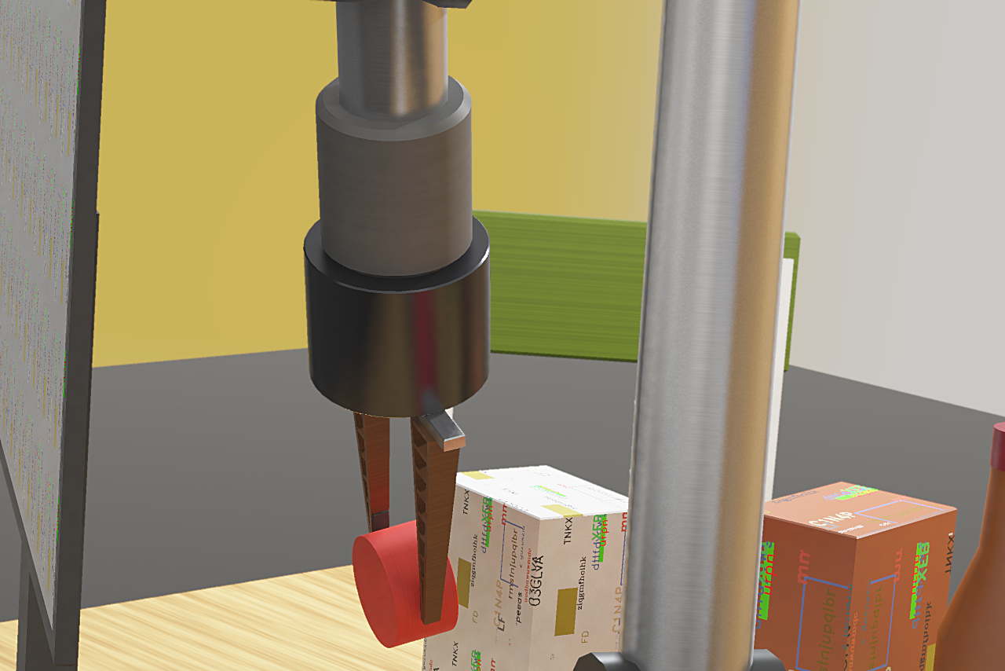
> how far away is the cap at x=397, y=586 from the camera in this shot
roughly 116.6cm
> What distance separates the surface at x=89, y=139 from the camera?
roughly 102.1cm
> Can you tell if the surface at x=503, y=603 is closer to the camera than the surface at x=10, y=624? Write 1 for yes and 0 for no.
1
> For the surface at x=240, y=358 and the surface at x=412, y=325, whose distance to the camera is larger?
the surface at x=240, y=358
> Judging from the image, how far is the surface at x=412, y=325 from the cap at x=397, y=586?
roughly 14.3cm
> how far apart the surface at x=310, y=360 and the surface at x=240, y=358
roughly 557.8cm
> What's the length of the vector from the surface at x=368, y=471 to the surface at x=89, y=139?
roughly 23.3cm
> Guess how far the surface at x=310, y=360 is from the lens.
roughly 111.7cm
